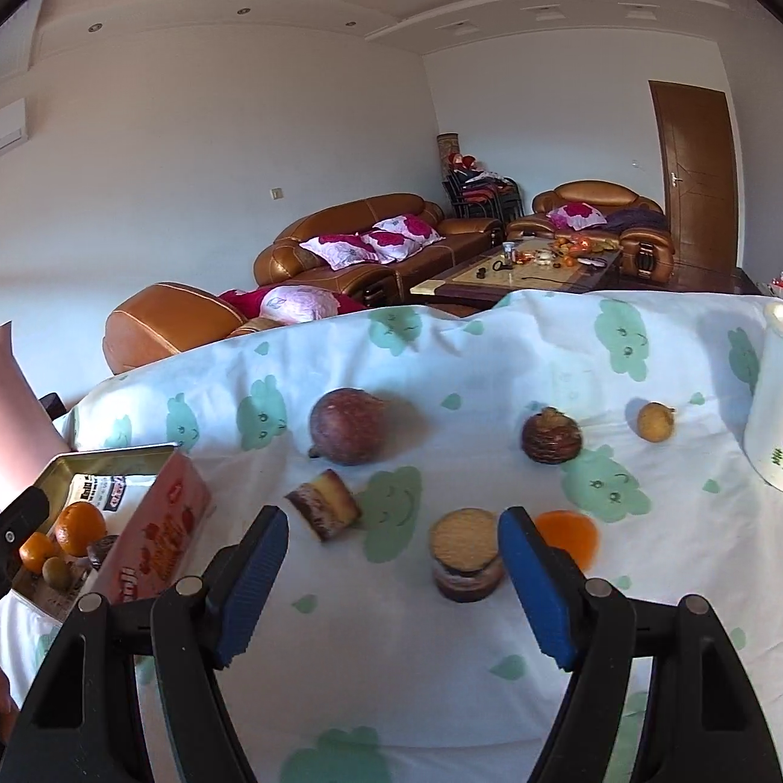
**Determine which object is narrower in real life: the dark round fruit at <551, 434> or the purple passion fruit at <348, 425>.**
The dark round fruit

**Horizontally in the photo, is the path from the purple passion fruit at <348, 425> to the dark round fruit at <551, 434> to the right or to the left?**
Right

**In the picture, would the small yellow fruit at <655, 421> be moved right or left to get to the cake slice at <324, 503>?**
Left

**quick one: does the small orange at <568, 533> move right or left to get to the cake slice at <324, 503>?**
Left

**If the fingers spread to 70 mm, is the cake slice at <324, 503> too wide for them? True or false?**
False

